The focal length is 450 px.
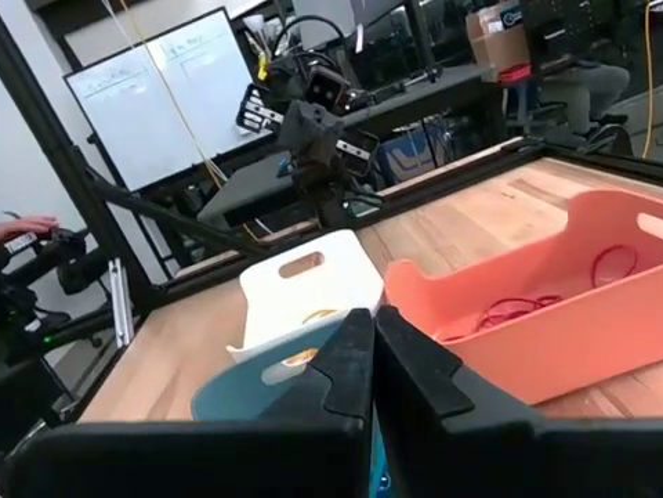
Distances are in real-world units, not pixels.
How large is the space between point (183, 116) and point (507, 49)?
6.978 ft

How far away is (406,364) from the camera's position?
0.075 meters

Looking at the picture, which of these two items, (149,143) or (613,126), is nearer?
(613,126)

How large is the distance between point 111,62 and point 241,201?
2552 mm

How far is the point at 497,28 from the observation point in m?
2.098

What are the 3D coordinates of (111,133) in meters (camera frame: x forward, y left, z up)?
(3.120, 1.532, 0.802)

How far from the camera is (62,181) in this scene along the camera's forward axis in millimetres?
700

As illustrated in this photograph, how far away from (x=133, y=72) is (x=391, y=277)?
10.614ft

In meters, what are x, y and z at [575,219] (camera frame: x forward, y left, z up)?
(0.386, -0.211, 0.026)

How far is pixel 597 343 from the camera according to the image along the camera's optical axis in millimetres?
273

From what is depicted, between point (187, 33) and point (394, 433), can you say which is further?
point (187, 33)

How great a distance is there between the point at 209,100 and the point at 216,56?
0.296 meters

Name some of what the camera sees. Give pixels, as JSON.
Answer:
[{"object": "baskets", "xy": [561, 299]}]

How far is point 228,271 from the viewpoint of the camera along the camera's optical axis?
776 mm

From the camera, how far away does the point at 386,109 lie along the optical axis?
1026mm

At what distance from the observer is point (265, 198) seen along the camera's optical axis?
1085 mm

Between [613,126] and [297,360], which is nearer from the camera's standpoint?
[297,360]

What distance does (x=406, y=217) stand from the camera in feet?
2.393
